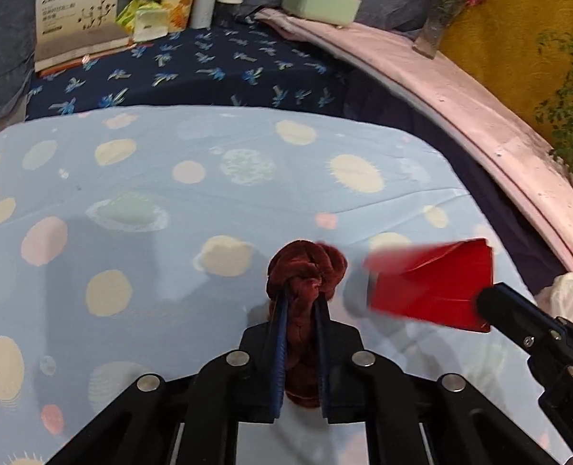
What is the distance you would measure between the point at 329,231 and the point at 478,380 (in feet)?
0.610

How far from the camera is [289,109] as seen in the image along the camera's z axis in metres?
0.638

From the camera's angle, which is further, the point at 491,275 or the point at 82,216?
the point at 82,216

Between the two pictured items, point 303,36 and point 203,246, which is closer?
point 203,246

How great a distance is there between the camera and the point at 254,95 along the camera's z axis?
21.07 inches

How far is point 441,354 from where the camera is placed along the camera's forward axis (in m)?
0.193

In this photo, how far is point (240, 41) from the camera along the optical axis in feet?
2.007

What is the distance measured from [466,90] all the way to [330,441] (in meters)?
0.922

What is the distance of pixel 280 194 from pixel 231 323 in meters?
0.125

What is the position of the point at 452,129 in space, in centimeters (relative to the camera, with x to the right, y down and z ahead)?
(29.1, -18.3, 43.5)

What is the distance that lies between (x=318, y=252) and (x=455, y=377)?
7.5cm

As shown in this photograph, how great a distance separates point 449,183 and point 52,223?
0.453 m

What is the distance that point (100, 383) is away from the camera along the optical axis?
0.131 m

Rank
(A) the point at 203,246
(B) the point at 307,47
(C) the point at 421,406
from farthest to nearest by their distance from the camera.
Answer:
(B) the point at 307,47 > (A) the point at 203,246 > (C) the point at 421,406

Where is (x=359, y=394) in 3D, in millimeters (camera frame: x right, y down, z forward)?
(19, 43, 68)

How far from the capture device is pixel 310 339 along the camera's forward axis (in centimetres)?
10.6

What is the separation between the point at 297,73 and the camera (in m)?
0.565

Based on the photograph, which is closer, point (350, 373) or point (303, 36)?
point (350, 373)

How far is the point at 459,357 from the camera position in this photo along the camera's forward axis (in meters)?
0.193

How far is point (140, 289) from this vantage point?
174mm

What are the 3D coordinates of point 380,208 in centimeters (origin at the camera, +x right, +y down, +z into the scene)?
(9.4, -2.4, 28.0)

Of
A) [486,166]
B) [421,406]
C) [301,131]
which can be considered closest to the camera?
[421,406]

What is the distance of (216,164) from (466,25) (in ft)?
3.843
